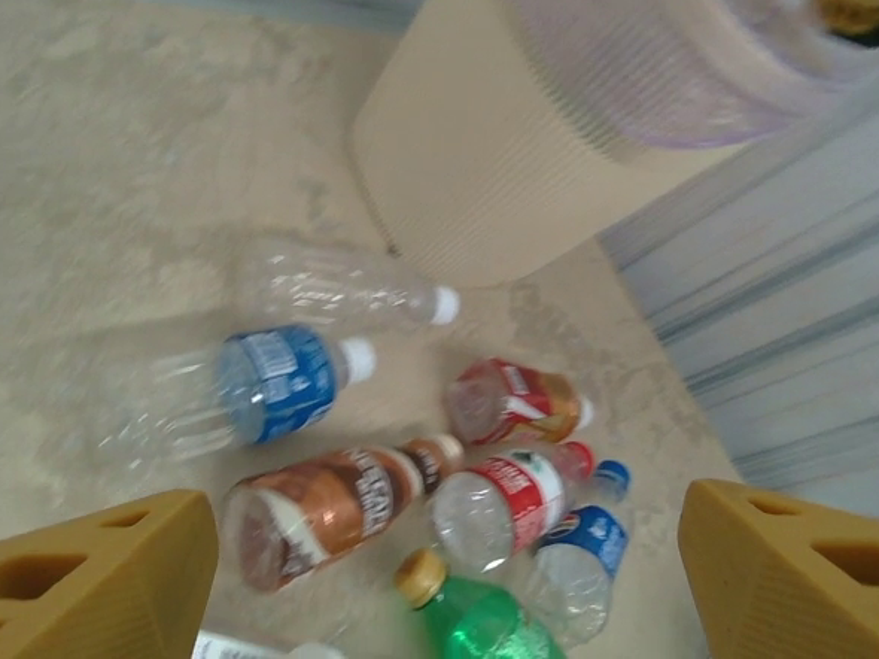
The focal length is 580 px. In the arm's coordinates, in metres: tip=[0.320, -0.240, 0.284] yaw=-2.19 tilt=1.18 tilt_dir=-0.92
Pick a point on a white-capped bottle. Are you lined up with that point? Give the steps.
White-capped bottle: at (292, 279)
Spot straight below the gripper: (112, 643)
Error right in the picture ~ 0.038 m
Error up in the picture ~ 0.205 m
Picture right, in the arm's axes = (cos(yaw), sin(yaw)) = (cos(-2.19), sin(-2.19)) = (-0.580, -0.814)
Picture up, in the arm's axes = (-sin(yaw), cos(yaw)) = (0.814, -0.580)
Move = error right * picture right + error up * picture up = 0.038 * (-0.580, -0.814) + 0.205 * (0.814, -0.580) = (0.145, -0.150) m
Goal = tip + move = (0.320, -0.240) + (0.145, -0.150) = (0.465, -0.390) m
Distance to move = sqrt(0.145**2 + (-0.150)**2) = 0.209 m
Lined up (within 0.02 m)? 0.209 >= 0.02, so no
